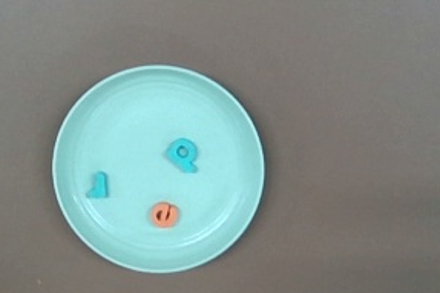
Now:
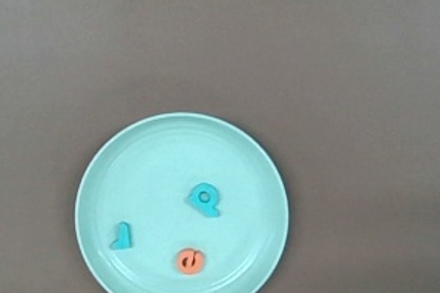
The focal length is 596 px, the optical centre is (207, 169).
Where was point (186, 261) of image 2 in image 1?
[160, 214]
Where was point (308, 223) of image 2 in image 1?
[284, 185]
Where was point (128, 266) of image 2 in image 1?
[103, 215]
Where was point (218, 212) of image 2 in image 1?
[195, 168]
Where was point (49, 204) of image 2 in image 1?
[28, 149]
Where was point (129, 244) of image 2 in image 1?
[105, 194]
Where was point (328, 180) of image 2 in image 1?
[306, 144]
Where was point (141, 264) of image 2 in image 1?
[116, 215]
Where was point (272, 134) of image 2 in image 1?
[254, 94]
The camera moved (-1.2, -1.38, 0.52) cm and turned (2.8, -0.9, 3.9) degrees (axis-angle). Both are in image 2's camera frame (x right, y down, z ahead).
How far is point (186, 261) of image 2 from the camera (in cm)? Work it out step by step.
In image 1: (160, 214)
Lens distortion: small
With the camera's turn undone = (160, 214) rotated by (-2.8, 0.9, -3.9) degrees = (173, 246)
Parallax in y = 246 - 261 = -15 px
Pixels from centre = 246 - 169 = 77 px
Depth = (focal length · move down - pixels from centre · move ahead) / parallax = (596 · (-1.38) - 77 · 0.52) / (-15) = (-822.48 - 40.04) / (-15) = -862.52 / (-15) = 57.5 cm
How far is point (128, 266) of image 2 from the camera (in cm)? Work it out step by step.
In image 1: (103, 215)
Lens distortion: small
With the camera's turn undone = (103, 215) rotated by (-2.8, 0.9, -3.9) degrees = (116, 251)
Parallax in y = 251 - 266 = -15 px
Pixels from centre = 251 - 169 = 82 px
Depth = (focal length · move down - pixels from centre · move ahead) / parallax = (596 · (-1.38) - 82 · 0.52) / (-15) = (-822.48 - 42.64) / (-15) = -865.12 / (-15) = 57.7 cm
